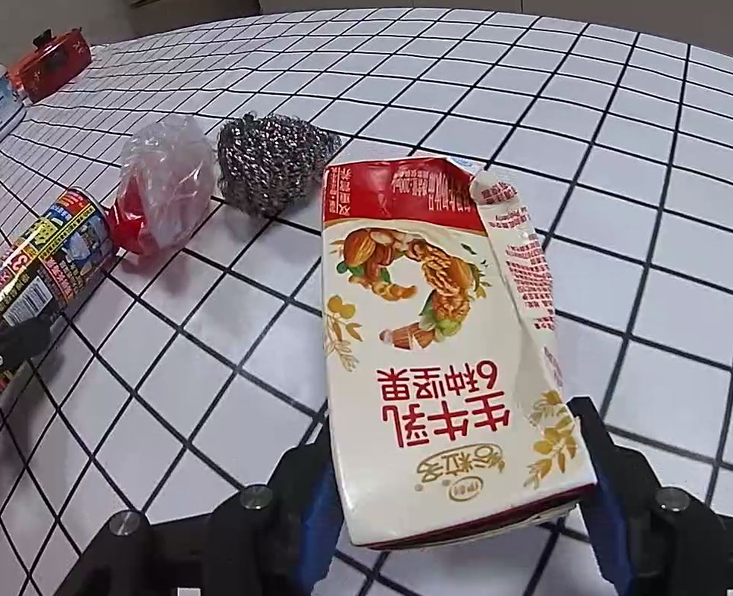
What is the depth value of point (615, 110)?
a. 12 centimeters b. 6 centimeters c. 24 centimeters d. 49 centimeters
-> c.
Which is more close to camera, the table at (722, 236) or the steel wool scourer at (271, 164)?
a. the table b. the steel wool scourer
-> a.
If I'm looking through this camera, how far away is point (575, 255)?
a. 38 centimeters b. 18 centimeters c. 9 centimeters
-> b.
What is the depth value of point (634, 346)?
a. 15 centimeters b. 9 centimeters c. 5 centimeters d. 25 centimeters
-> a.
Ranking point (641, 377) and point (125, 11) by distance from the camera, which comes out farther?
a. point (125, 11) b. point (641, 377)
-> a.
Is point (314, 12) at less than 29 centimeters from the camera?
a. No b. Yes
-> a.
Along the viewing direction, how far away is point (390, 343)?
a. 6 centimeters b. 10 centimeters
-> b.
